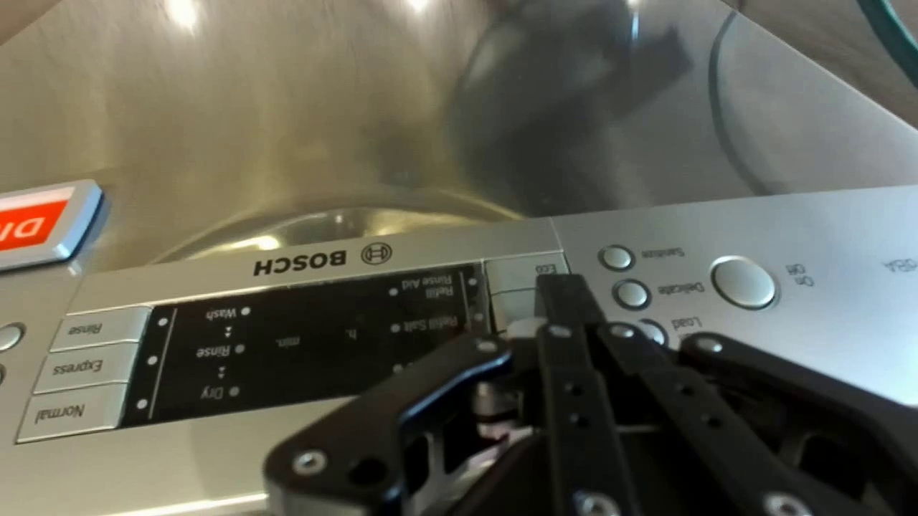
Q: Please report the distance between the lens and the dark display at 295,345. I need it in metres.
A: It's about 0.175 m away.
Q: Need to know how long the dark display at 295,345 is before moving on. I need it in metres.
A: My estimate is 0.117 m.
